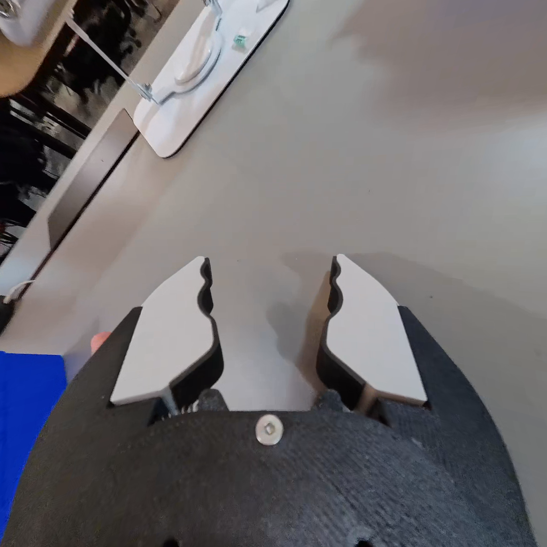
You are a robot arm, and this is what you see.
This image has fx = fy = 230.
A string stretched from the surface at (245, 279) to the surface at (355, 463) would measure 14.4 centimeters.
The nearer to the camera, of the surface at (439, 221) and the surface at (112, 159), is the surface at (439, 221).
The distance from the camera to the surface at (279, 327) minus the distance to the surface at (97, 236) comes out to -16.1 centimeters.
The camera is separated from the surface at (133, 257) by 26.3 centimeters.
